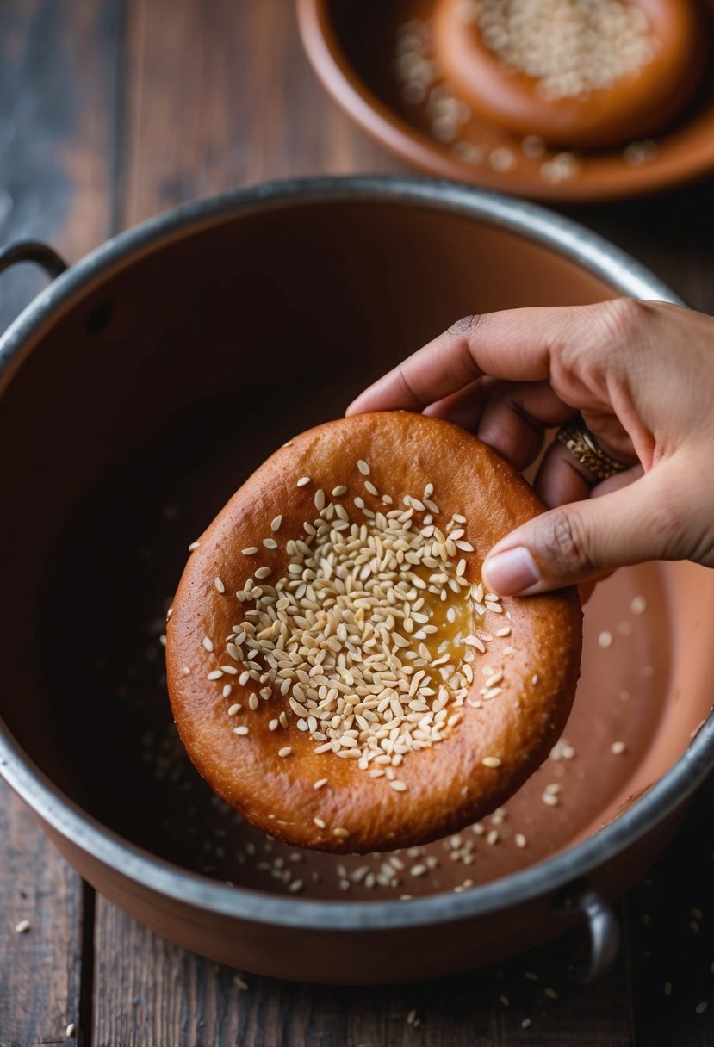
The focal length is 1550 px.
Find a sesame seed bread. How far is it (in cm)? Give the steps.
Position in the image: (364, 703)
Edges: (343, 851), (396, 411)
Span in the image = sqrt((396 - 343)^2 + (851 - 411)^2) = 443 px
True span ≈ 13.0 cm
Depth = focal length * true span / span in the image = 1550 * 13.0 / 443 = 45.5 cm
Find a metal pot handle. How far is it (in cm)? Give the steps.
Position in the image: (595, 926)
Edges: (579, 881), (604, 973)
Span in the image = sqrt((604 - 579)^2 + (973 - 881)^2) = 95 px
True span ≈ 2.5 cm
Depth = focal length * true span / span in the image = 1550 * 2.5 / 95 = 40.8 cm
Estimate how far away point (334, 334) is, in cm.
56.7
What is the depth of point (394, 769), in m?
0.44
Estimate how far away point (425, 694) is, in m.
0.46
